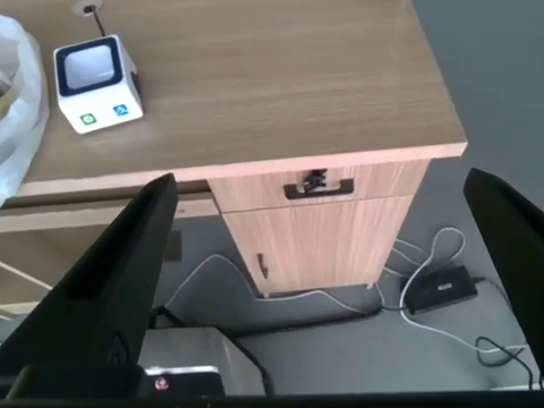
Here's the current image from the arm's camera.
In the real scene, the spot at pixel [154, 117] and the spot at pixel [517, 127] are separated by 1.41 m, point to point.
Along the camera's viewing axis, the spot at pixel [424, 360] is 1.00 m out.
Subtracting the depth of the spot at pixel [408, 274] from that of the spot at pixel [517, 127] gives 0.26 m.
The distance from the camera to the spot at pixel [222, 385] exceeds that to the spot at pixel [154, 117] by 0.25 m.
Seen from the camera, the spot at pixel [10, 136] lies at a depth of 0.49 m.
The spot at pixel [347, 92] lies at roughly 0.54 m from the camera.
